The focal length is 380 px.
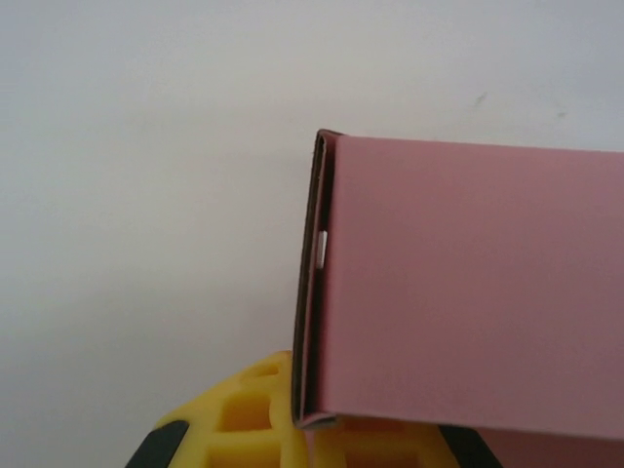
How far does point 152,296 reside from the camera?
156mm

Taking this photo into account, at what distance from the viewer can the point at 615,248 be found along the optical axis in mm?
62

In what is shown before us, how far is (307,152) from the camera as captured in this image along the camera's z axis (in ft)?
0.622

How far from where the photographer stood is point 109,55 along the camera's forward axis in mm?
237

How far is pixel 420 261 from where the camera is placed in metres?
0.062

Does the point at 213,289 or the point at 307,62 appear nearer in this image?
the point at 213,289

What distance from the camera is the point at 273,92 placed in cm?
21.3

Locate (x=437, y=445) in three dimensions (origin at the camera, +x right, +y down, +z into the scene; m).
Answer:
(0.019, 0.031, 0.056)

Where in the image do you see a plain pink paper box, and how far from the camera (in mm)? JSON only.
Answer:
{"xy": [469, 293], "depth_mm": 61}

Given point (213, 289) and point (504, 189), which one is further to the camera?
point (213, 289)

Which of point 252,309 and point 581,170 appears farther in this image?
point 252,309

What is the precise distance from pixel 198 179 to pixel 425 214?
0.143m

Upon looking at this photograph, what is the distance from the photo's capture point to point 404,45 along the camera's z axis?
0.743 ft

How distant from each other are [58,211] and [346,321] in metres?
0.176

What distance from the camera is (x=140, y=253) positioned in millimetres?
167

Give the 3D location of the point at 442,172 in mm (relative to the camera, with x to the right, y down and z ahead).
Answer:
(23, -11, 66)

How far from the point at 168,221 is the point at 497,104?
6.94 inches

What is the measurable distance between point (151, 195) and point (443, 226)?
154mm
